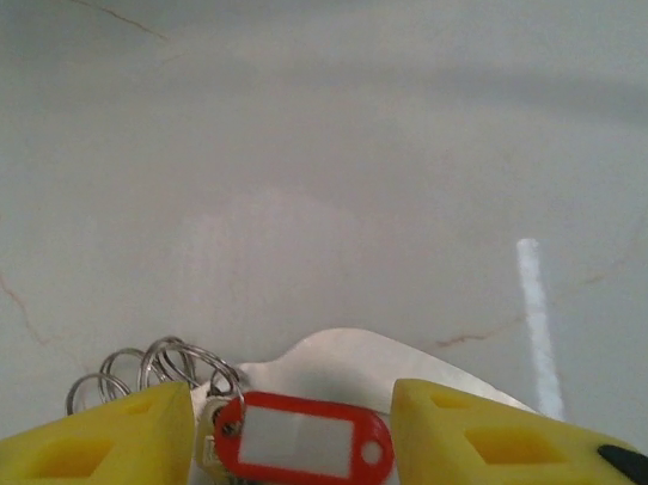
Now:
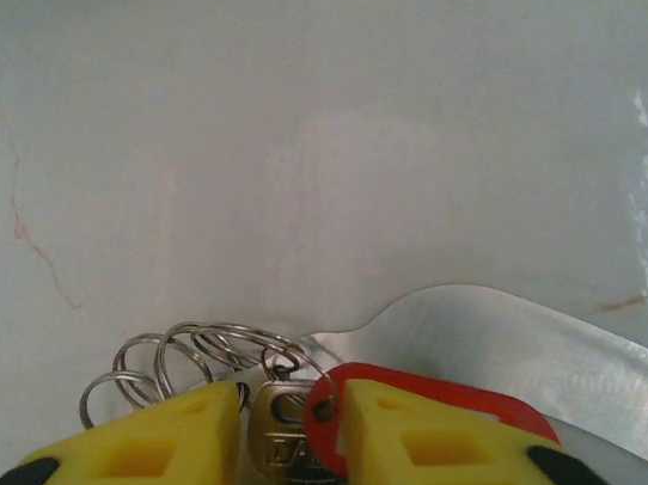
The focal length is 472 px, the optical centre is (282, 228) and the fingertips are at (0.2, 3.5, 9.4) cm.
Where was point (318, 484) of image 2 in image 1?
out of view
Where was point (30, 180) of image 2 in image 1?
[9, 236]
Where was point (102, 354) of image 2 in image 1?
[64, 380]
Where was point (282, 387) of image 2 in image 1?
[218, 401]
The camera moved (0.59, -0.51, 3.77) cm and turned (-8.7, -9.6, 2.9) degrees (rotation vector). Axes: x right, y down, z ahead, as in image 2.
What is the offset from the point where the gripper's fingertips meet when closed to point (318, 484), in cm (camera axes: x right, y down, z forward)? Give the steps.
Same point in image 1: out of view, so can't triangulate
Estimated depth: about 9.2 cm
Right of the camera = (x - centre x) * depth / focal length = (318 - 282) * 9.2 / 472 = 0.7 cm
Down from the camera = (y - centre y) * depth / focal length = (484 - 228) * 9.2 / 472 = 5.0 cm
From the fingertips = (right, down, depth) - fingertips = (0.7, 5.0, 9.2) - (0.2, 3.5, 9.4) = (0.5, 1.5, -0.2) cm
Between the fingers? maybe
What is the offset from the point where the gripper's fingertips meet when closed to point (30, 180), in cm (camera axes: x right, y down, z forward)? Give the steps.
Same point in image 1: (9, 236)
Lens distortion: small
Corrected for the turn = (9, 236) rotated by (8.7, 9.6, -2.9) degrees = (104, 177)
Shift in x = 104 - 30 = 74 px
Pixels from centre = 104 - 282 = -178 px
Depth = (focal length * move right - pixels from centre * move ahead) / shift = (472 * 0.59 - (-178) * 3.77) / 74 = (278.48 - (-671.06)) / 74 = 949.54 / 74 = 12.8 cm
Right of the camera = (x - centre x) * depth / focal length = (30 - 282) * 12.8 / 472 = -6.8 cm
Down from the camera = (y - centre y) * depth / focal length = (180 - 228) * 12.8 / 472 = -1.3 cm
From the fingertips = (right, down, depth) - fingertips = (-6.8, -1.3, 12.8) - (0.2, 3.5, 9.4) = (-7.0, -4.8, 3.4) cm
Between the fingers? no
